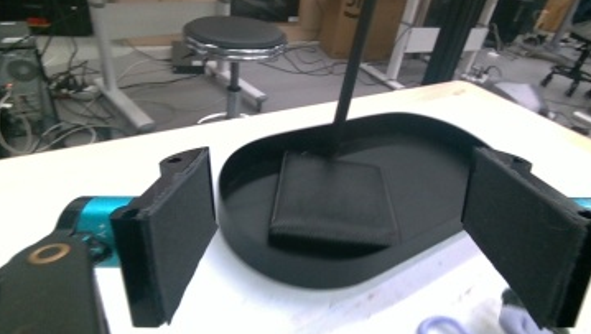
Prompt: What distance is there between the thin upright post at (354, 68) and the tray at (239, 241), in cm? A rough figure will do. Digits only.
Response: 18

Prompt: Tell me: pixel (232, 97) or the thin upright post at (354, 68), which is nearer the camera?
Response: thin upright post at (354, 68)

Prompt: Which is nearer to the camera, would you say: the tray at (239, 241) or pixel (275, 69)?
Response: tray at (239, 241)

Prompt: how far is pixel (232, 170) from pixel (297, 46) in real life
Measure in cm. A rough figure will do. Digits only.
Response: 257

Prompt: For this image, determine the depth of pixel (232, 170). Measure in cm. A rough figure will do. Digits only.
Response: 31

